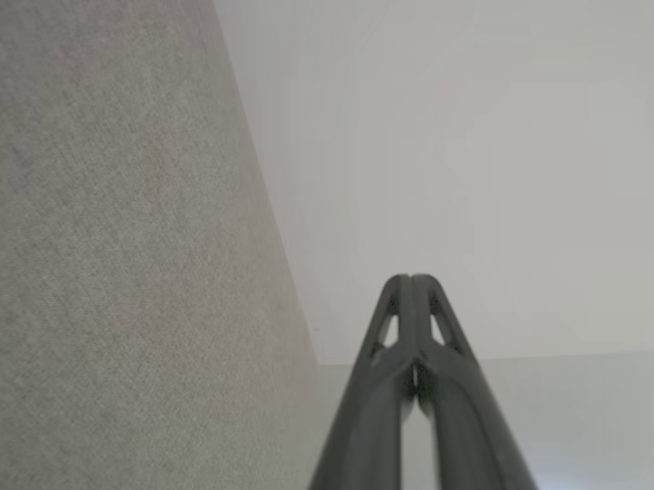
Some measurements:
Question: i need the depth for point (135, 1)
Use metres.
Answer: Point (135, 1) has a depth from the camera of 0.259 metres.

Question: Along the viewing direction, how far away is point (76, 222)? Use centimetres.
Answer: Point (76, 222) is at a depth of 21.4 centimetres.

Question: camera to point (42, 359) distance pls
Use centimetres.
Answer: From the lens, point (42, 359) is about 19.9 centimetres away.

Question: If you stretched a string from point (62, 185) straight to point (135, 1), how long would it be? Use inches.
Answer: The distance from point (62, 185) to point (135, 1) is 4.8 inches.

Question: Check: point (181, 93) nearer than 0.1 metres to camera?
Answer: nope

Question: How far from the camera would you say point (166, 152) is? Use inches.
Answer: The distance between the lens and point (166, 152) is 11.2 inches.

